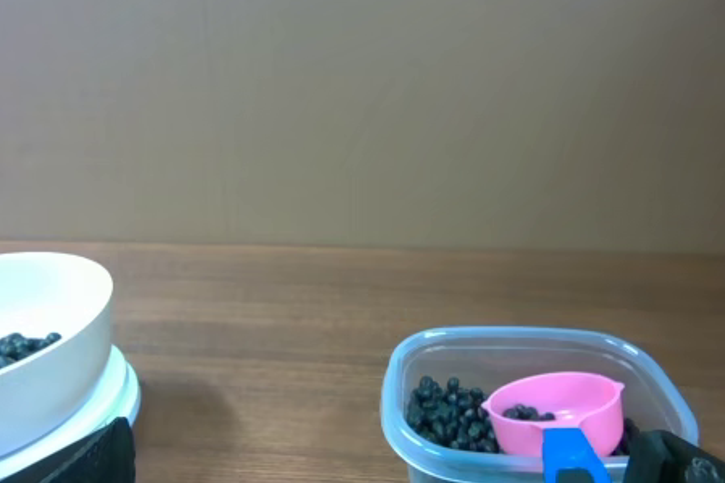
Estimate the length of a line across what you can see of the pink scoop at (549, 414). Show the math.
Actual size ≈ 7.0 cm
Edge pixels: (491, 414), (622, 414)
Apparent size = 622 - 491 = 131 px
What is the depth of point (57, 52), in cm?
55.5
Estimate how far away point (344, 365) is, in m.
0.424
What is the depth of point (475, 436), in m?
0.297
